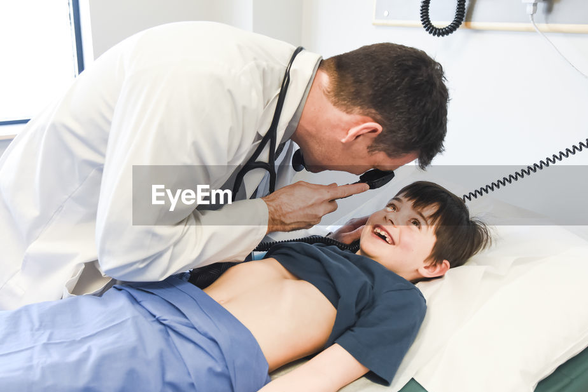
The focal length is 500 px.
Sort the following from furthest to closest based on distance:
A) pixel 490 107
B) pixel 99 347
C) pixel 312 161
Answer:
pixel 490 107 > pixel 312 161 > pixel 99 347

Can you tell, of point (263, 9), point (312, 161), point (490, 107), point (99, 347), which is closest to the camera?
point (99, 347)

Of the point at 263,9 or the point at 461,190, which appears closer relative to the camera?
the point at 461,190

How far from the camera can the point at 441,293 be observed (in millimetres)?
1256

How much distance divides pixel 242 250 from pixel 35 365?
47 centimetres

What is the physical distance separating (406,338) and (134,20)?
1.99 m

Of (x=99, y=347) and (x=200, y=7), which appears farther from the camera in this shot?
(x=200, y=7)

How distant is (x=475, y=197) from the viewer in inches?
63.5

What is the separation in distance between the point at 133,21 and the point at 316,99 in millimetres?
1606

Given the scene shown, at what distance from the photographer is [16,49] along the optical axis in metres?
2.45

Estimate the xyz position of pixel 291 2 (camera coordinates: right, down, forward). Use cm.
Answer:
(-1, -88, 227)

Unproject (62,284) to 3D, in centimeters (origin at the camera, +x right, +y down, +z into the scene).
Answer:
(-53, 21, 111)

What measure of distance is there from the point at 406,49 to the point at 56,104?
2.59ft

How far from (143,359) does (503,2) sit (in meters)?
1.34

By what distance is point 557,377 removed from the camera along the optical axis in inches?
42.7

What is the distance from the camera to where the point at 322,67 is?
1.16 meters

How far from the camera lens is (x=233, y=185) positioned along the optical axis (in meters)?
1.20

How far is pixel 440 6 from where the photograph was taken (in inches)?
64.5

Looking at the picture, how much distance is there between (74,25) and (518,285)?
93.5 inches

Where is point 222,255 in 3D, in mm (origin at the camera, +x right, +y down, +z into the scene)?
(-159, 132, 1090)

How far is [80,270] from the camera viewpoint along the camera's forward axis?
1.11m

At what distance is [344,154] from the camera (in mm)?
1173
